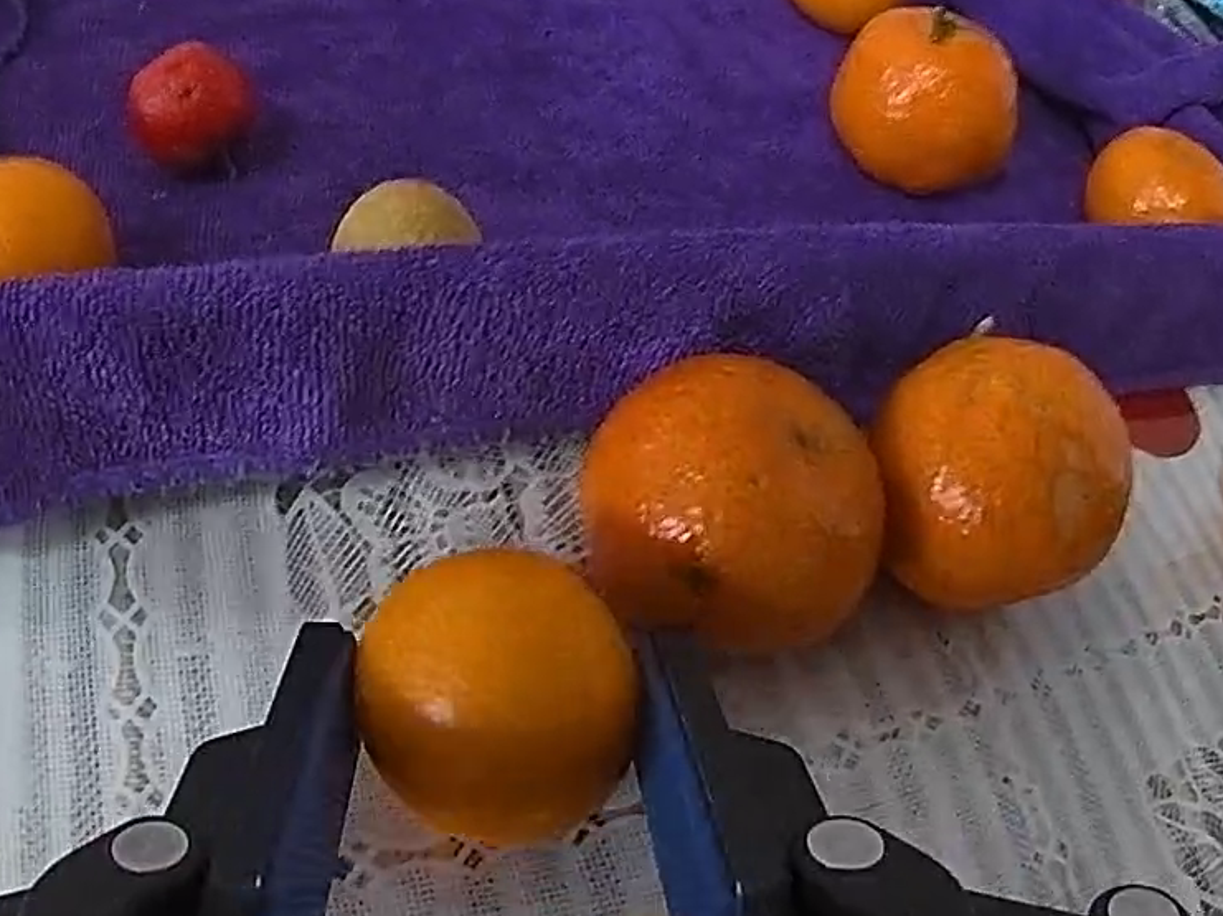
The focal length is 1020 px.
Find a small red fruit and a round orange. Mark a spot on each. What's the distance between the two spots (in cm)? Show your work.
Small red fruit: at (184, 101), depth ≈ 17.0 cm
Round orange: at (735, 497), depth ≈ 12.1 cm
Gap across the image ≈ 10.6 cm
Depth gap = 17.0 - 12.1 = 4.9 cm
Distance = √(gap across the image² + depth gap²) = √(10.6² + 4.9²) = 11.7 cm
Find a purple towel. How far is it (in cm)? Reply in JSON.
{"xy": [542, 20], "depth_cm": 24.1}
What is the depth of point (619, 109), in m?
0.219
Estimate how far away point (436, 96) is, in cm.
21.3
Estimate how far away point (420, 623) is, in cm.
10.1
